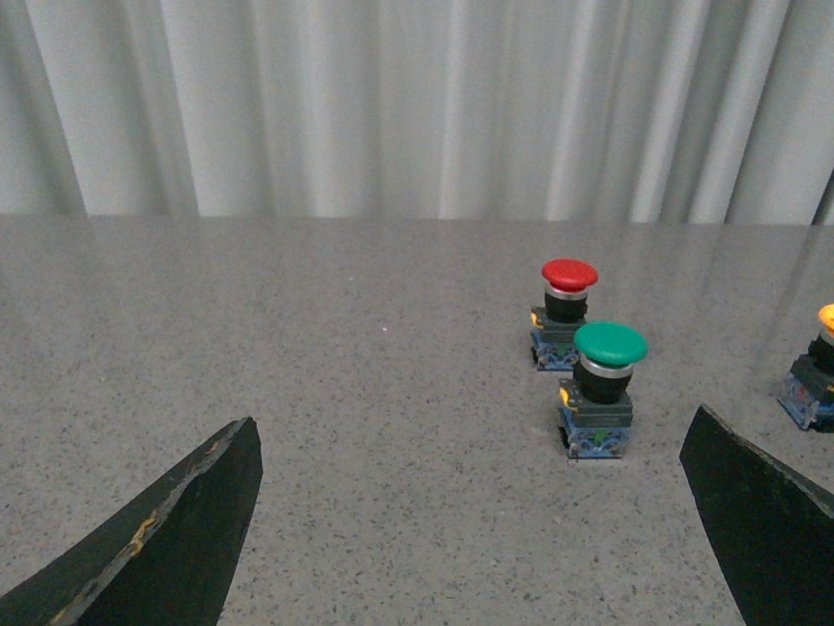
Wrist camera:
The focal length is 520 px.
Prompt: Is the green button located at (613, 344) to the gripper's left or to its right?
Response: right

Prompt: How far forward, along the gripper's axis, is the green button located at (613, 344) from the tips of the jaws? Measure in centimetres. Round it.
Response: roughly 16 centimetres

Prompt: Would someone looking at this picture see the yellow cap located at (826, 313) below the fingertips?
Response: no

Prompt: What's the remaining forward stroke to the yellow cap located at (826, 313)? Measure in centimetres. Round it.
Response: roughly 20 centimetres

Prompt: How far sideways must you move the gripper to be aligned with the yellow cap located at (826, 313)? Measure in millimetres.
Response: right by 243 millimetres

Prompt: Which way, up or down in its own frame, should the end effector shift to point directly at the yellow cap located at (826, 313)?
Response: down

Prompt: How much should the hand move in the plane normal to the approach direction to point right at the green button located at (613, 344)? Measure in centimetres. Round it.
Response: right by 10 centimetres and down by 8 centimetres

